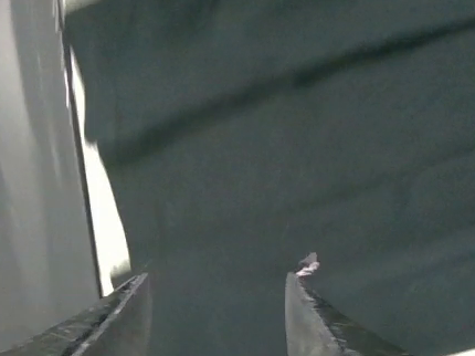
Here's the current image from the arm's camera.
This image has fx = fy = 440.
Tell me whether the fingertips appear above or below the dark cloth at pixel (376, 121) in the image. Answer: below
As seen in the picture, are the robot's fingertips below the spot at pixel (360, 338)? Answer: no
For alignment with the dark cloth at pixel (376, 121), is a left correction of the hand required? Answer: no
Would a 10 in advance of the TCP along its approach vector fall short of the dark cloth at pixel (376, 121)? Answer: no
